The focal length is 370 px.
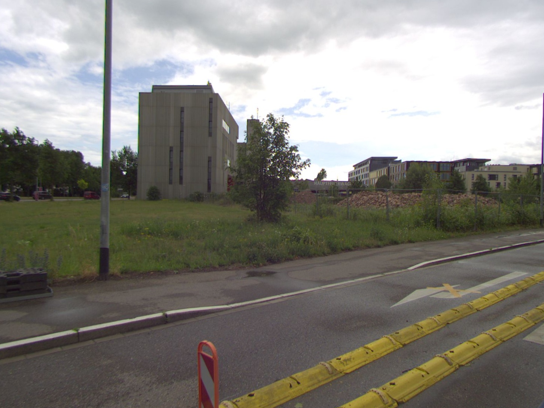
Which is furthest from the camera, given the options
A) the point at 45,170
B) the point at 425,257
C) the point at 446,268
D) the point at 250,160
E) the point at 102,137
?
the point at 45,170

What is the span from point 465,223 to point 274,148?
965 cm

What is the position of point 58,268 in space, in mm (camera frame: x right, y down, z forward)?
(-3991, 1163, 6949)

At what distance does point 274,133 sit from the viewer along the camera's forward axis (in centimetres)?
1789

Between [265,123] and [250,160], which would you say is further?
[265,123]

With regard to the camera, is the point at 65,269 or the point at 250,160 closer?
the point at 65,269

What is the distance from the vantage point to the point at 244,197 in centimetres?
1803

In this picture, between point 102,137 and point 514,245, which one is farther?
point 514,245

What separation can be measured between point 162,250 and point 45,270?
2.89m

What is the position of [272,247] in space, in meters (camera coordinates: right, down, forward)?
(0.02, 1.06, 9.32)

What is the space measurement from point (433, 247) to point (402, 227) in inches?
213

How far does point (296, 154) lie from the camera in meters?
18.4

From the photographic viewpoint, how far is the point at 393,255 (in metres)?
9.90

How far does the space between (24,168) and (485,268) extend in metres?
60.4

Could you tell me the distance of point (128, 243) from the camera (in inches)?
389

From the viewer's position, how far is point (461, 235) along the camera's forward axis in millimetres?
15595

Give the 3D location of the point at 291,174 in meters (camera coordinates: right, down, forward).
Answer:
(0.97, -1.43, 18.65)

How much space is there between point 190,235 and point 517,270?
8.92 m

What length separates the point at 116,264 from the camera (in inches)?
260

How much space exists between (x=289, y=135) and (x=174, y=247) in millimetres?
10187

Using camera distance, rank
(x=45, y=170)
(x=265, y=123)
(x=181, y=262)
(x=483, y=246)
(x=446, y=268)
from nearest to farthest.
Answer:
1. (x=181, y=262)
2. (x=446, y=268)
3. (x=483, y=246)
4. (x=265, y=123)
5. (x=45, y=170)

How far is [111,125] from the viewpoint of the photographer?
20.7ft

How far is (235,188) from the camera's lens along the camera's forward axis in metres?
17.9
